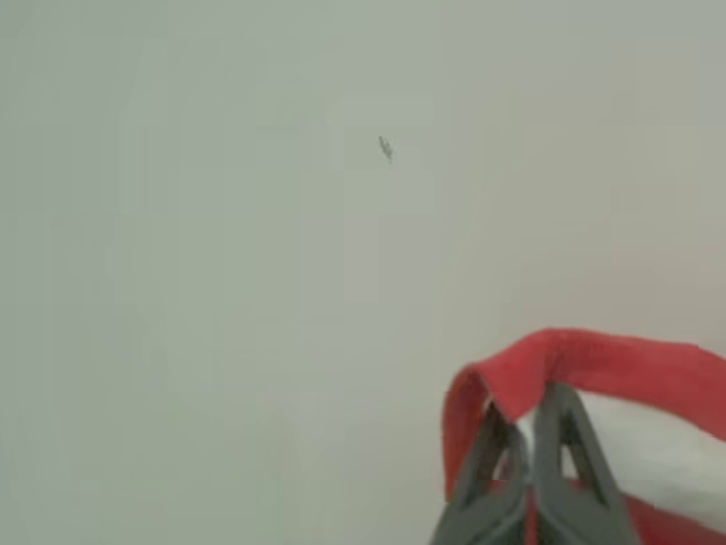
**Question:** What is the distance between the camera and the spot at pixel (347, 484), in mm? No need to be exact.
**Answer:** 294

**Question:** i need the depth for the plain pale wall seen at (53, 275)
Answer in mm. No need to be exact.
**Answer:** 262

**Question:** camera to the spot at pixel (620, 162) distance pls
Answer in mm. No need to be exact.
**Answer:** 305

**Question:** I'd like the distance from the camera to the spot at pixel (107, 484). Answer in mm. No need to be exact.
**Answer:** 273

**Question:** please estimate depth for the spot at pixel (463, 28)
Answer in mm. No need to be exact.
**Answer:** 283

